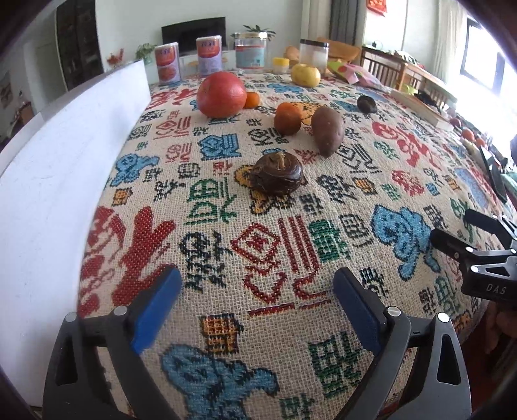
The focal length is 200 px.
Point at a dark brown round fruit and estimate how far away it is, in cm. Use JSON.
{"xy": [277, 174], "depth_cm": 13.9}
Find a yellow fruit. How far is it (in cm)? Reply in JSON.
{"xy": [307, 76], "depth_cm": 33.6}
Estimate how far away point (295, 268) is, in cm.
11.7
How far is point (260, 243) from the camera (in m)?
0.128
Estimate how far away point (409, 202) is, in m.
0.152
